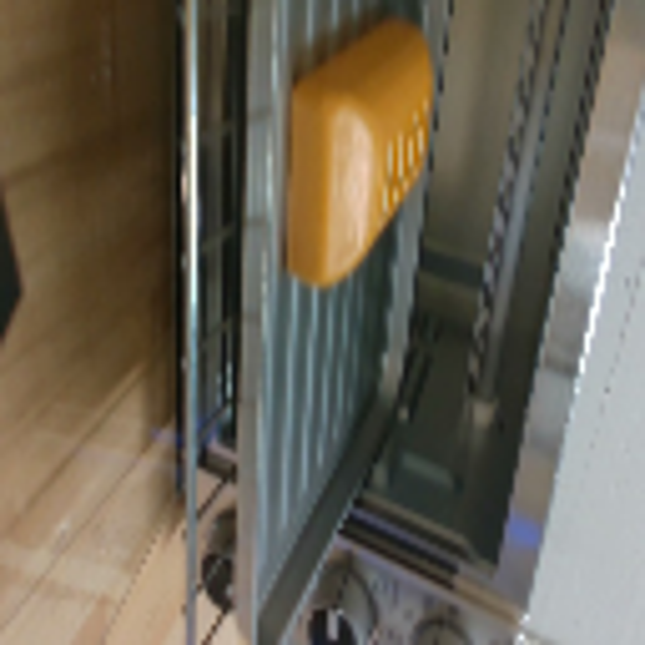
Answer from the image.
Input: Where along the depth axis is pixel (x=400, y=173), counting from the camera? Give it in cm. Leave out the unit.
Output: 25.0
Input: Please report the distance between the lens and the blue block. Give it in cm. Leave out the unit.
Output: Not visible
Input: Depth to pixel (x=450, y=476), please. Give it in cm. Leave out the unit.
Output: 37.9
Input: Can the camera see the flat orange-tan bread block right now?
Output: Yes
